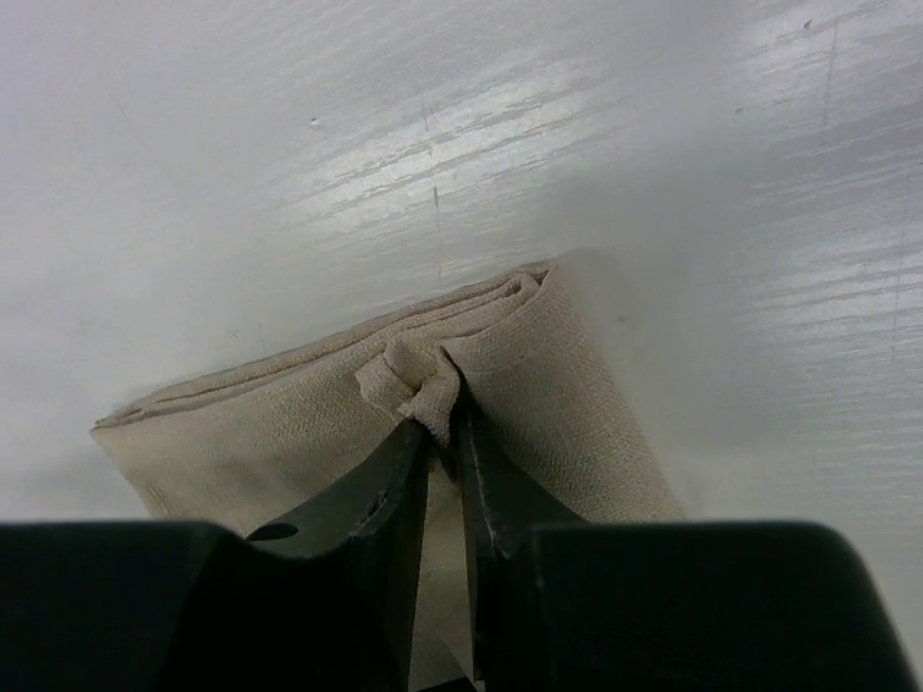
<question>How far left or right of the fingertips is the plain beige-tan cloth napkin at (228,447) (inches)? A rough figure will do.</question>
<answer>Measured left/right from the fingertips, the plain beige-tan cloth napkin at (228,447) sits 3in to the left.</answer>
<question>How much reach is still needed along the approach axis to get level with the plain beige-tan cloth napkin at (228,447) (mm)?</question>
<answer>In the gripper's forward direction, the gap from the tips to the plain beige-tan cloth napkin at (228,447) measures 10mm.</answer>
